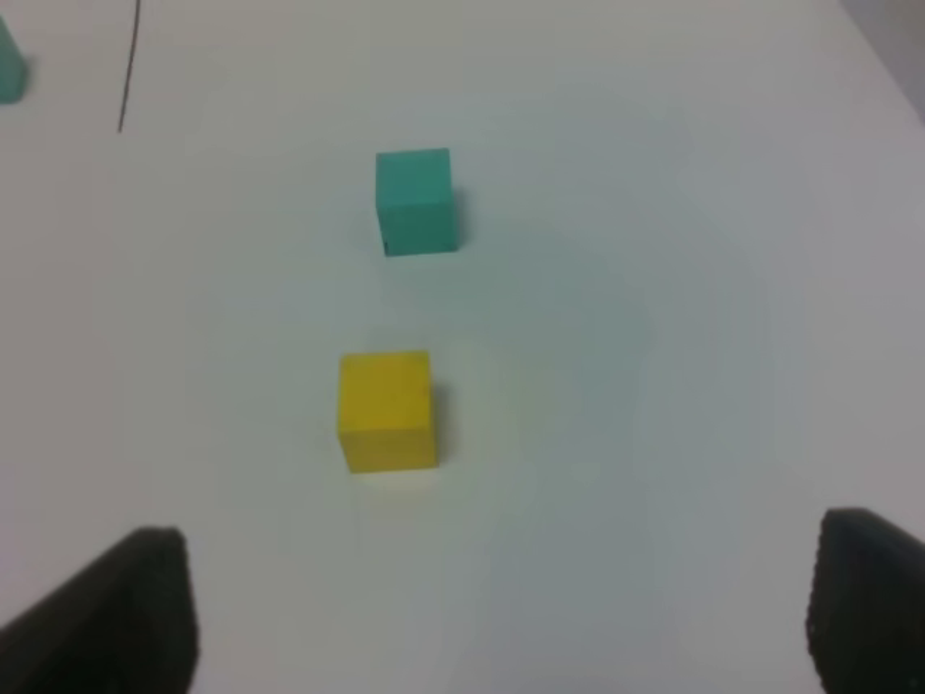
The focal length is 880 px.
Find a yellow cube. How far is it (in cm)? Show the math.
Location: (383, 408)
Endpoints: (381, 354), (389, 471)
Size in the image = sqrt((389 - 381)^2 + (471 - 354)^2) = 117 px
Real size ≈ 5.2 cm
Distance from the camera = focal length * real size / size in the image = 880 * 5.2 / 117 = 39.1 cm
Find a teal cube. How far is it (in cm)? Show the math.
Location: (415, 208)
Endpoints: (411, 152), (419, 253)
Size in the image = sqrt((419 - 411)^2 + (253 - 152)^2) = 101 px
Real size ≈ 5.2 cm
Distance from the camera = focal length * real size / size in the image = 880 * 5.2 / 101 = 45.3 cm
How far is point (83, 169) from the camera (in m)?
0.519
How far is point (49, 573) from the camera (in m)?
0.366
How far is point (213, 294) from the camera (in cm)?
45.8
